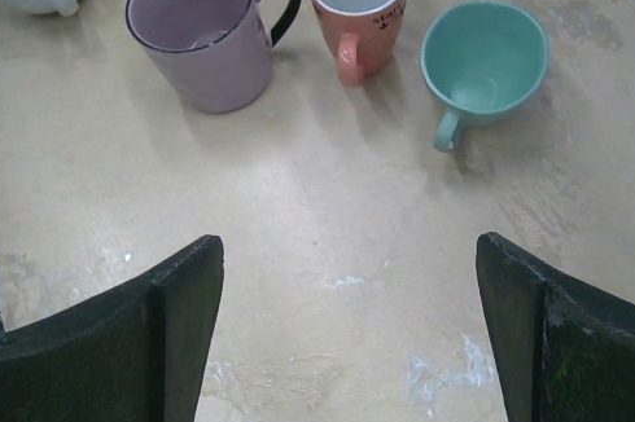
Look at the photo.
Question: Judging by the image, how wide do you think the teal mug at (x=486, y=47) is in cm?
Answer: 8.2 cm

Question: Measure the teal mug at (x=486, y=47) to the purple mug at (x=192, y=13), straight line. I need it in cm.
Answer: 23.0 cm

